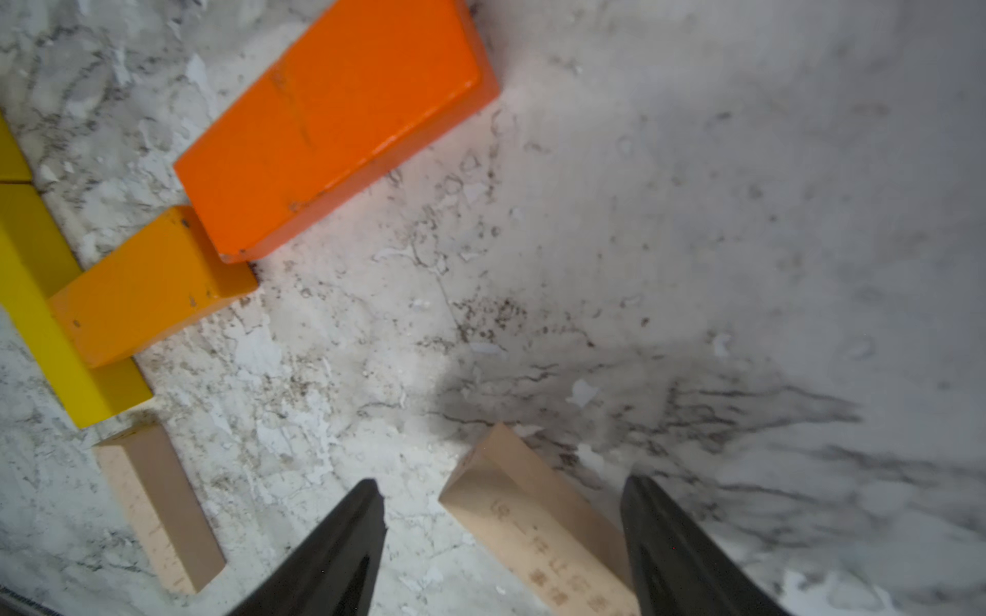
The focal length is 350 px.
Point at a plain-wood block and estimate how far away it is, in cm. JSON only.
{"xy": [135, 456], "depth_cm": 14.8}
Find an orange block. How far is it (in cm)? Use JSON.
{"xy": [162, 281], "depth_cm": 11.0}
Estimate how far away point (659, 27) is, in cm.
6.9
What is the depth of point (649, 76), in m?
0.072
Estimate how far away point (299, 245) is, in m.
0.109
